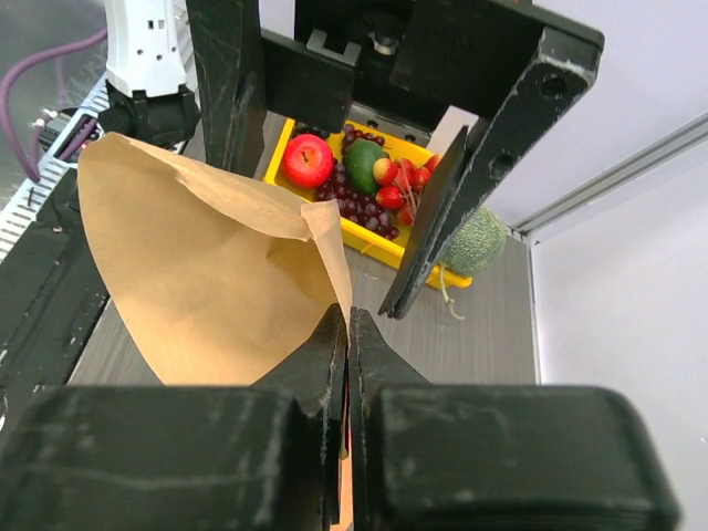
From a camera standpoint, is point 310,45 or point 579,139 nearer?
point 310,45

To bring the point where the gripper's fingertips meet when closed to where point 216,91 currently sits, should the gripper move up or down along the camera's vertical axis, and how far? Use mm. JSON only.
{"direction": "up", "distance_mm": 81}

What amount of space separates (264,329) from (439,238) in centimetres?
7.7

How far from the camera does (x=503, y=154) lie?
0.156 meters

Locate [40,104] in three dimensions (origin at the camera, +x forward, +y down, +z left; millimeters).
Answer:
(527, -197, 388)

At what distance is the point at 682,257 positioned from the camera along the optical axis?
0.688 m

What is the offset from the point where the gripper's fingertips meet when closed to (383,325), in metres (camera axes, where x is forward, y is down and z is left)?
(0.515, 0.075, -0.045)

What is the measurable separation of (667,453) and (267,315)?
693 millimetres

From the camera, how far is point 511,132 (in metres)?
0.150

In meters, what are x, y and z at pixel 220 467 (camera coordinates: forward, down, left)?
(0.031, 0.014, 0.010)

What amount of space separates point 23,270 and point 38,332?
0.225 feet

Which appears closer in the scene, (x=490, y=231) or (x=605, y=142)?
(x=490, y=231)

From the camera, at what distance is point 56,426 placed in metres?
0.032

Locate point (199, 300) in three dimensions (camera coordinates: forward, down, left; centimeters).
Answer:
(15.5, 1.3, 5.6)

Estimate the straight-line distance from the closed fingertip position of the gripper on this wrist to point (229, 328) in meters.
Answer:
0.044

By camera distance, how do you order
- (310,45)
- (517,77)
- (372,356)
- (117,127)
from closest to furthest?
(372,356) → (517,77) → (310,45) → (117,127)

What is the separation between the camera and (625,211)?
2.650 ft

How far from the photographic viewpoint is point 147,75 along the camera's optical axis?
16.57 inches

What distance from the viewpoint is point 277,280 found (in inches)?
6.08

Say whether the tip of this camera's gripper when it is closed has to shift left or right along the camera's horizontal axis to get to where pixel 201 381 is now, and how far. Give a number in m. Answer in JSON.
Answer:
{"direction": "left", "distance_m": 0.053}

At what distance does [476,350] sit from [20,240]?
661 millimetres

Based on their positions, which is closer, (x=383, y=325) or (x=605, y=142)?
(x=383, y=325)

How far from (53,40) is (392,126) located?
59.5 cm

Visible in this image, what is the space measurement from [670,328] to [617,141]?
0.348m

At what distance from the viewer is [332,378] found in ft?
0.279

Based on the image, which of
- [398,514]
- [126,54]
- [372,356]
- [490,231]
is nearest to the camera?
[398,514]

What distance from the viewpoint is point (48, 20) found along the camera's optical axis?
576 millimetres
